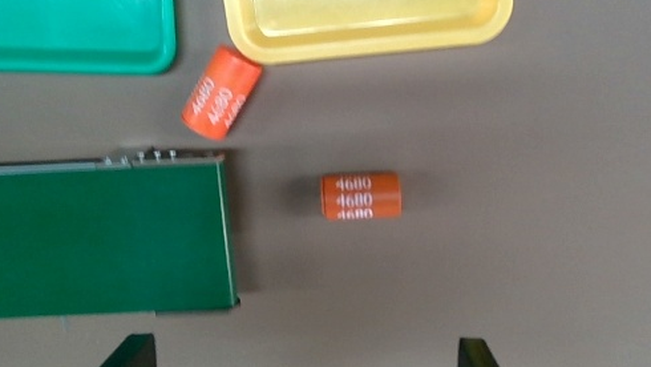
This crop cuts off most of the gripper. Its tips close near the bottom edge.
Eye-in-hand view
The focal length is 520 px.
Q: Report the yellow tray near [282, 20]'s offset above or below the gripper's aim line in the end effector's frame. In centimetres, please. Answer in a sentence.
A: In the tool frame, the up-or-down offset from the tool line to the yellow tray is 15.8 centimetres up.
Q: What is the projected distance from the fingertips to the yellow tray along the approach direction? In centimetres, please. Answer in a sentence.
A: The along-axis distance from the fingertips to the yellow tray works out to 35.7 centimetres.
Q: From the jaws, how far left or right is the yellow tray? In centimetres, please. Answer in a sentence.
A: To be in line with the yellow tray, the fingertips should slide 4.8 centimetres to the left.
